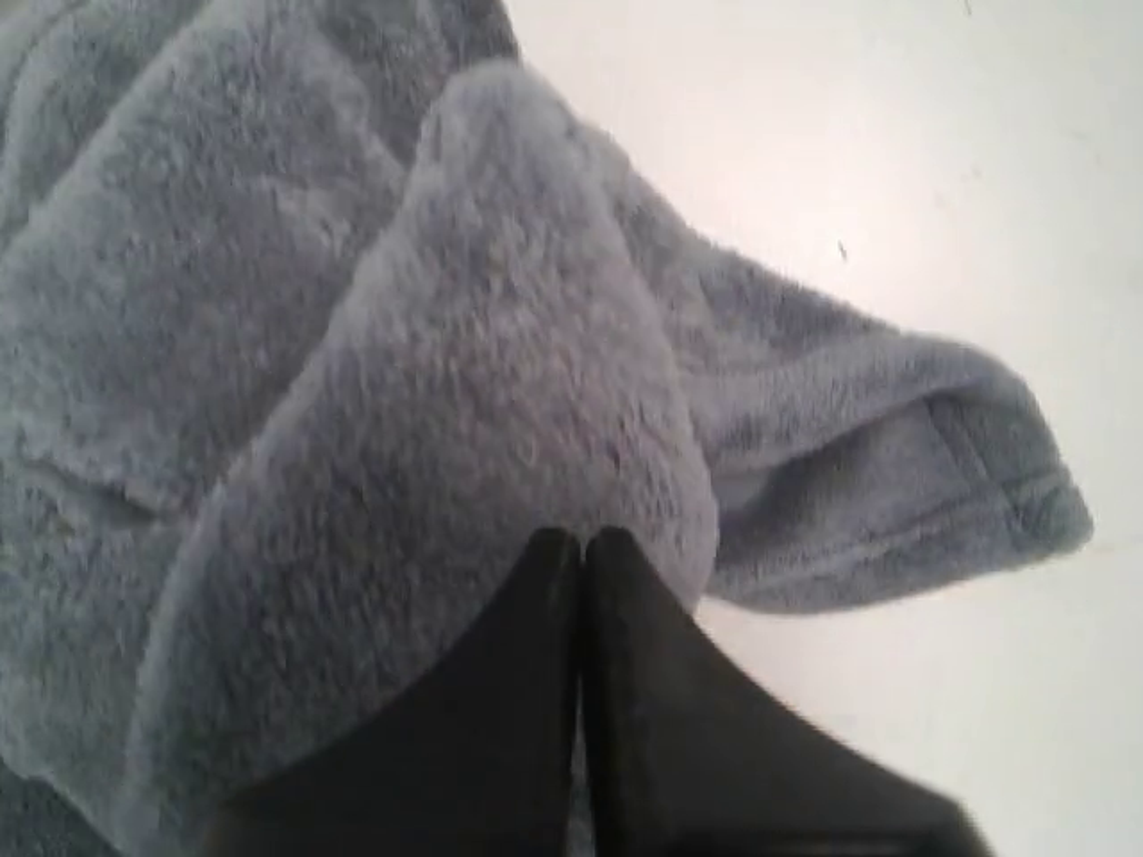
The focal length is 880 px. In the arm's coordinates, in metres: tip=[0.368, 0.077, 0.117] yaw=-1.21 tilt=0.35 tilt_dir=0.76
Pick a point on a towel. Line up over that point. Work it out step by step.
Towel: at (358, 322)
Going straight down, the gripper lands at: (630, 498)
Offset right in the image ≈ -0.038 m
Offset up in the image ≈ 0.044 m
Image right, in the arm's axes = (cos(yaw), sin(yaw)) = (cos(-1.21), sin(-1.21)) = (0.353, -0.936)
Image up, in the arm's axes = (-sin(yaw), cos(yaw)) = (0.936, 0.353)
Move = offset right · image right + offset up · image up = -0.038 · (0.353, -0.936) + 0.044 · (0.936, 0.353) = (0.028, 0.051) m
New position = tip + move = (0.368, 0.077) + (0.028, 0.051) = (0.396, 0.128) m
Distance to move = √(0.028² + 0.051²) = 0.058 m
Already lined up (within 0.02 m)? 0.058 ≥ 0.02, so no
